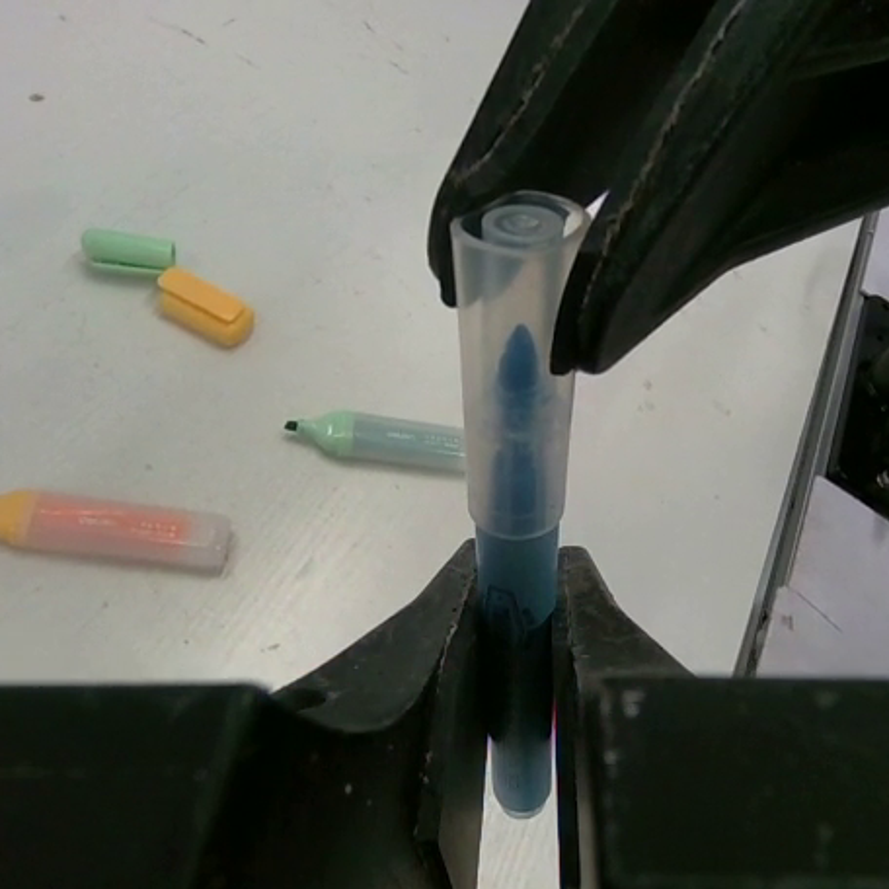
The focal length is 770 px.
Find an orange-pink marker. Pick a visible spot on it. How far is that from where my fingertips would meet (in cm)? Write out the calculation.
Where the fingertips would meet: pixel (527, 561), depth ≈ 14.9 cm
Orange-pink marker: pixel (102, 527), depth ≈ 30.7 cm
Forward = object depth - fingertip depth = 30.7 - 14.9 = 15.8 cm
Right of the fingertips ≈ -17.8 cm
Down from the fingertips ≈ 0.4 cm
Distance = √(forward² + right² + down²) = √(15.8² + (-17.8)² + 0.4²) = 23.8 cm
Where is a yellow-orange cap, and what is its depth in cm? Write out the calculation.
Location: (205, 307)
Opposite edges: (191, 330), (215, 285)
Size in pixels = √((215 - 191)² + (330 - 285)²) = 51 px
Actual size ≈ 2.5 cm
Distance = focal length · actual size / size in pixels = 770 · 2.5 / 51 = 37.7 cm
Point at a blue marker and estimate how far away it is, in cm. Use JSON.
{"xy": [515, 410], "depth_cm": 8.1}
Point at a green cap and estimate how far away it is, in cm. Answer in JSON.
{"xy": [127, 248], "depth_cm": 36.7}
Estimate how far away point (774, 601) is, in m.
0.426
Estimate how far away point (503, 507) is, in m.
0.094
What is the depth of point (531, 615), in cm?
10.7
